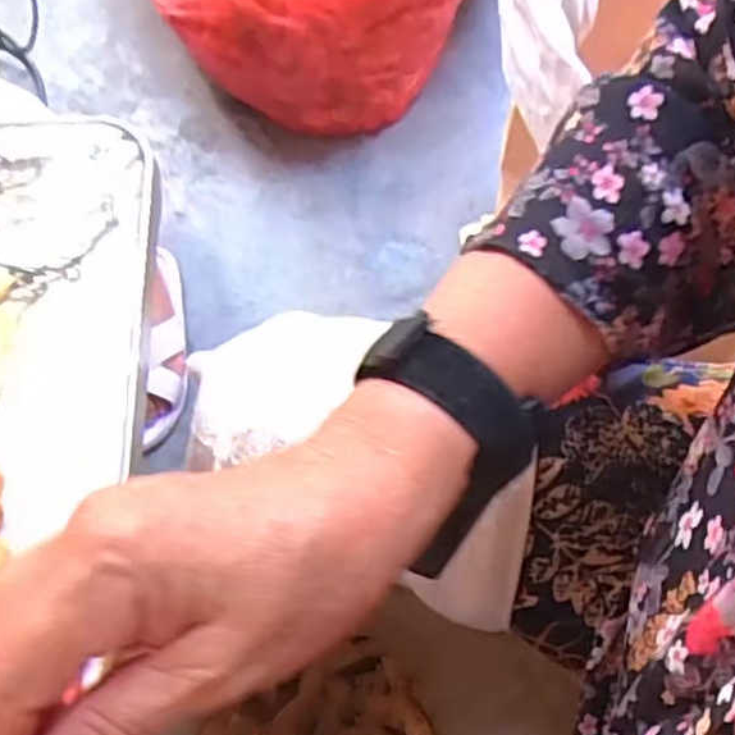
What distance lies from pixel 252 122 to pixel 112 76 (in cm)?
20.6

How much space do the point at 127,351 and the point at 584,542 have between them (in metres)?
0.227

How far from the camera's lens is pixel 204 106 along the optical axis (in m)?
1.140

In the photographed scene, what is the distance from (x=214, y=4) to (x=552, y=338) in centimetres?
82.0

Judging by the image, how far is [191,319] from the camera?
0.996 m

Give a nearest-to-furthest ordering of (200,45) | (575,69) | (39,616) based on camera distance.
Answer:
1. (39,616)
2. (575,69)
3. (200,45)

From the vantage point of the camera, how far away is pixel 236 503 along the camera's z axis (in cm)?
22.3

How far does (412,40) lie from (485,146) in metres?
0.138

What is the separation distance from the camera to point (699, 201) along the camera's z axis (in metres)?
0.284

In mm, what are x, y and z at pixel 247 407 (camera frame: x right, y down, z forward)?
(-53, 22, 403)

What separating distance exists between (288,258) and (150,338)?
0.604ft

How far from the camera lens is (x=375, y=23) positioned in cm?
97.9

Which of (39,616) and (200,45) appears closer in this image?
(39,616)

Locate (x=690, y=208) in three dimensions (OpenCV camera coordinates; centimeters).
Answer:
(11.1, -5.3, 28.3)

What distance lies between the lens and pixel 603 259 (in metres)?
0.277

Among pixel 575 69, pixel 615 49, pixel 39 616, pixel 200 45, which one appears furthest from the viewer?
pixel 200 45

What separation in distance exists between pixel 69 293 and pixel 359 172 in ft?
2.208

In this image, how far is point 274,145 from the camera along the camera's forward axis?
109.0cm

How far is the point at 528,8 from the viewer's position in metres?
0.519

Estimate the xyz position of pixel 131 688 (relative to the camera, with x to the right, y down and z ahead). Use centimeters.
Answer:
(-5.9, 8.2, 21.2)

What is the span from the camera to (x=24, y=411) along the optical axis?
15.29 inches
